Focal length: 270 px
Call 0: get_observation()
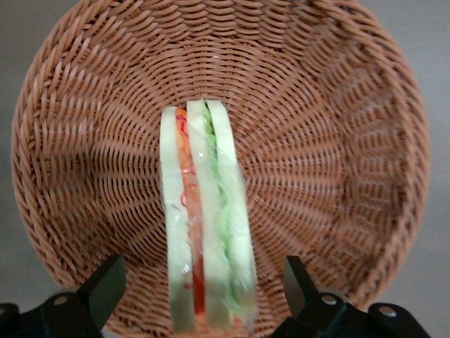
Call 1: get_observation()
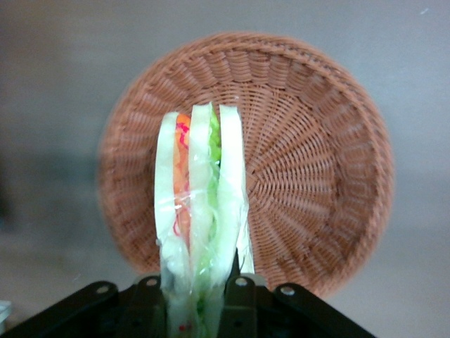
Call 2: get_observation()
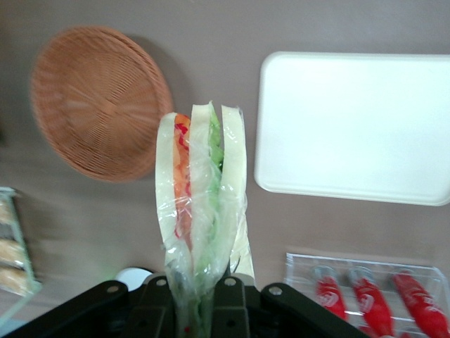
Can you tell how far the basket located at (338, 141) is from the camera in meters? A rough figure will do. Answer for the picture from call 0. 0.22m
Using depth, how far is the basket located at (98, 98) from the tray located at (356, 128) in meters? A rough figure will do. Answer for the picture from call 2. 0.51m
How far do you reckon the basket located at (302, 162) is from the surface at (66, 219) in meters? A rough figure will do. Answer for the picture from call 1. 0.30m
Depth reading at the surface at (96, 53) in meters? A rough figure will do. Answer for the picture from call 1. 0.31m
